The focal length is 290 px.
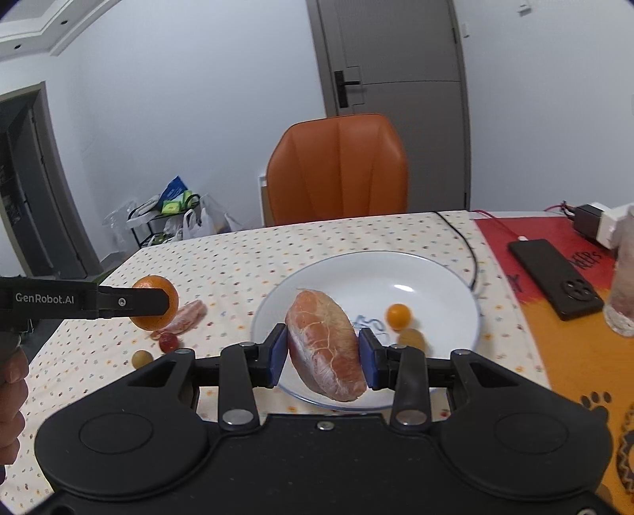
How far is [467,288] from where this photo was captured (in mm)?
258

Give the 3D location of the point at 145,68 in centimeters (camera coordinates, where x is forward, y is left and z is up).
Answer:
(152.1, 132.4, 142.1)

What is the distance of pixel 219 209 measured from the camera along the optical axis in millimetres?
1840

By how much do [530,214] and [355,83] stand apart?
4.838 ft

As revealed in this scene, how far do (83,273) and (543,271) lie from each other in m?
3.448

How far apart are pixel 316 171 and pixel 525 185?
2.915 feet

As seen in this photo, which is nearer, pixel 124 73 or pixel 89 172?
pixel 124 73

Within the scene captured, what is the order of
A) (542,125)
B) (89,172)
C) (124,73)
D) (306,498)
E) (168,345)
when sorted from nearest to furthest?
1. (306,498)
2. (168,345)
3. (542,125)
4. (124,73)
5. (89,172)

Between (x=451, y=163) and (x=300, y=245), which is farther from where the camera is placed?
(x=451, y=163)

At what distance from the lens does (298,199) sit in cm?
100.8

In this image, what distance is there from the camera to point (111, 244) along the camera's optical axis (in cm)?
234.3

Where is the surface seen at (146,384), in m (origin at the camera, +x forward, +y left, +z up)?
(0.068, 0.051, -0.035)

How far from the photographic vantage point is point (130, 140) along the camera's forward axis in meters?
1.832

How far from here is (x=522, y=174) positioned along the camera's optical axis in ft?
3.385

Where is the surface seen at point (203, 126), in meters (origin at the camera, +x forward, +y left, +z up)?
(1.762, 0.838, 0.931)

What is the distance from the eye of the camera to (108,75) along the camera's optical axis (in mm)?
1527

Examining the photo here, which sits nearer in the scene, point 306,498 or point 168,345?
point 306,498

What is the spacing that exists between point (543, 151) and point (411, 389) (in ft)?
3.838

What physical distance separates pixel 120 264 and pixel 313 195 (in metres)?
2.366

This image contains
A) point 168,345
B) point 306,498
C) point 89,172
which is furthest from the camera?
point 89,172

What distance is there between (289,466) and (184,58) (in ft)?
7.392

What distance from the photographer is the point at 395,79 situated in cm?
149.3

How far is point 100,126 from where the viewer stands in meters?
1.757
